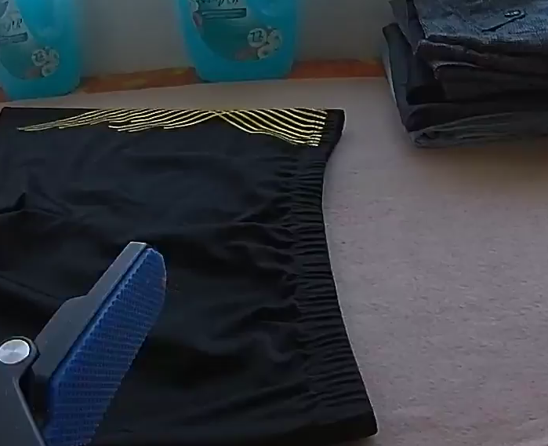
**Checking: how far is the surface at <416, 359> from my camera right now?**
roughly 28.3 cm

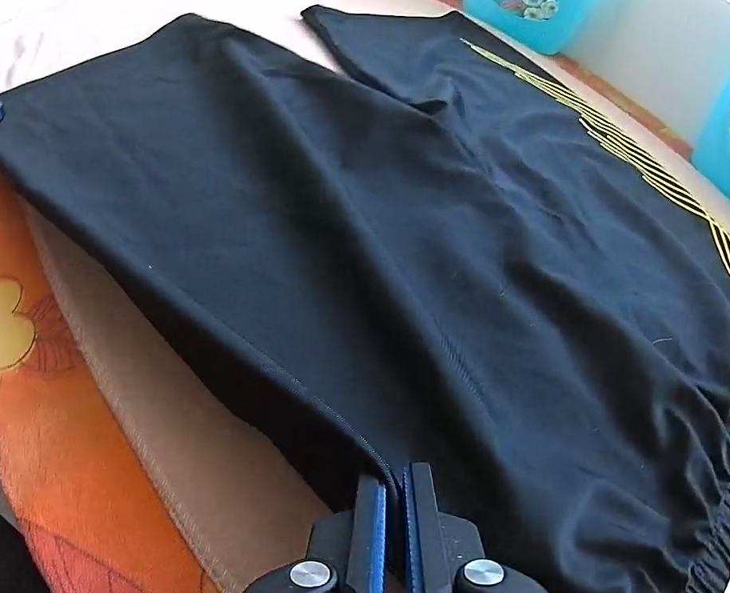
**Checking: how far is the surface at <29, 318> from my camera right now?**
roughly 16.4 cm

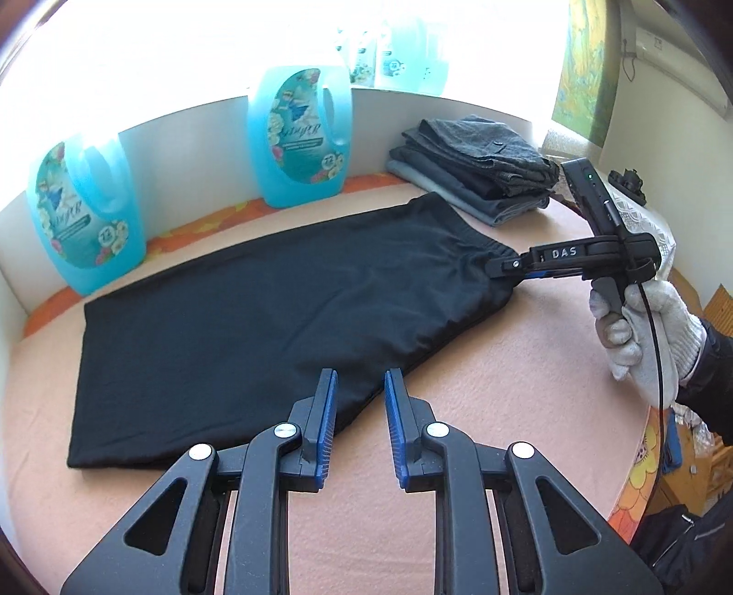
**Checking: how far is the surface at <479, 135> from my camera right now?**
roughly 44.2 cm

